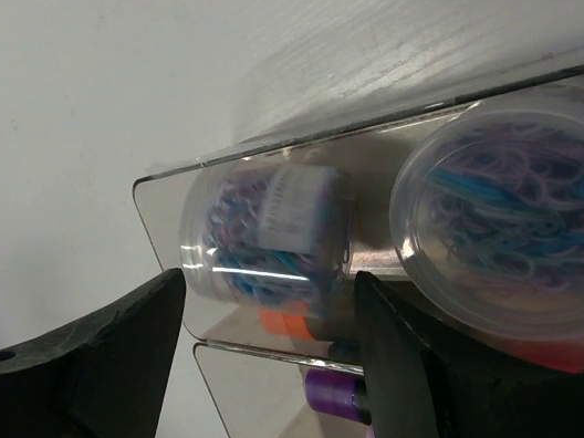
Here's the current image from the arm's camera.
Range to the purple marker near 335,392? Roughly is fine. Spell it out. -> twenty-two centimetres
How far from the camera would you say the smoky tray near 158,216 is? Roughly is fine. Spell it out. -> twenty-nine centimetres
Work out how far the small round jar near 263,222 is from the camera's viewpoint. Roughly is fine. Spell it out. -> fifteen centimetres
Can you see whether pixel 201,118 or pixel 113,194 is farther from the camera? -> pixel 113,194
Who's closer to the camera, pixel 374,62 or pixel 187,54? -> pixel 374,62
